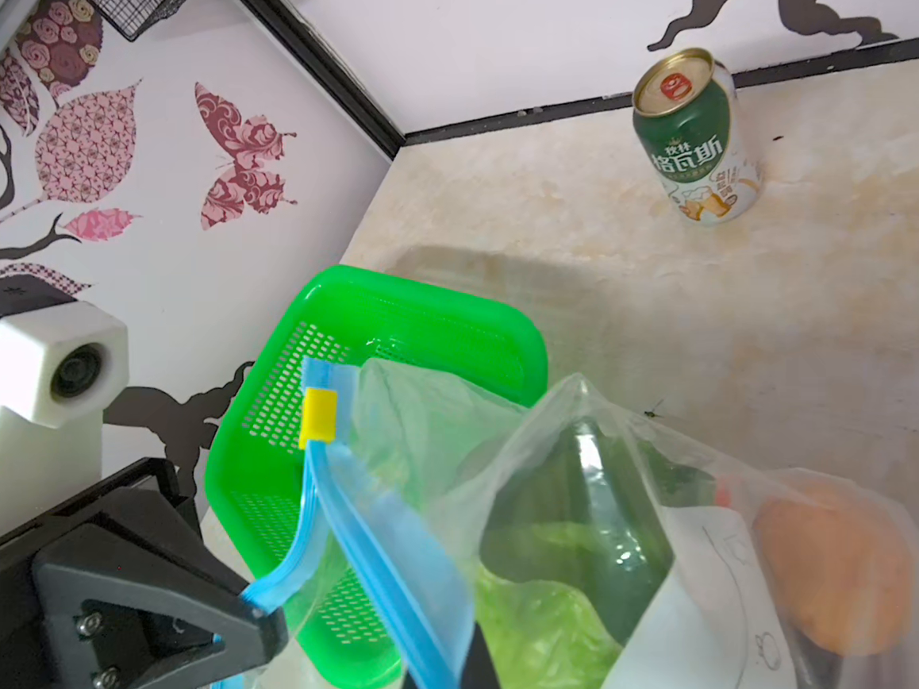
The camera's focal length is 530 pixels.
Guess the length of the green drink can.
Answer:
120 mm
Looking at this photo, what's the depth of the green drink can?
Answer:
368 mm
